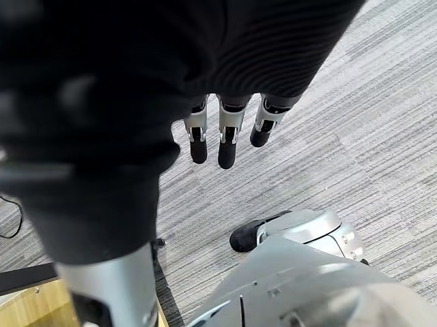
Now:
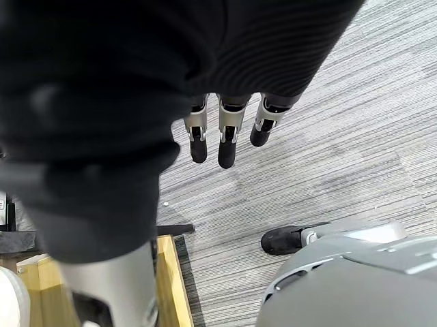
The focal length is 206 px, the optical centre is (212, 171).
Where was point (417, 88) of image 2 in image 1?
[344, 71]
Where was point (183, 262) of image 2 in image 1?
[158, 278]
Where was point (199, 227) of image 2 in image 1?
[169, 240]
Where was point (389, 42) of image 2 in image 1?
hidden
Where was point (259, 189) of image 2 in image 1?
[220, 190]
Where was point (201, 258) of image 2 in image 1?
[175, 270]
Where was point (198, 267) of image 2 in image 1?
[174, 280]
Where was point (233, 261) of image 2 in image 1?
[207, 266]
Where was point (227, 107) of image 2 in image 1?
on the gripper
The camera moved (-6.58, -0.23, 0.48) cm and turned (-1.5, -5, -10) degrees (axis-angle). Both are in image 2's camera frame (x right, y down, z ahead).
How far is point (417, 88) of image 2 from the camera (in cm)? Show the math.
In image 1: (344, 71)
Lens distortion: too large to triangulate
Depth by eye ≈ 47.2 cm
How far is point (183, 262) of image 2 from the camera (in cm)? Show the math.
In image 1: (158, 278)
Lens distortion: small
Without the rotation = (158, 278) rotated by (1.5, 5, 10) degrees = (161, 260)
Parallax in x = 161 − 183 = -22 px
Pixels from centre = 161 − 212 = -51 px
Depth = (focal length × move right − pixels from centre × move ahead) / parallax = (206 × (-6.58) − (-51) × 0.48) / (-22) = (-1355.48 − (-24.48)) / (-22) = -1331 / (-22) = 60.5 cm
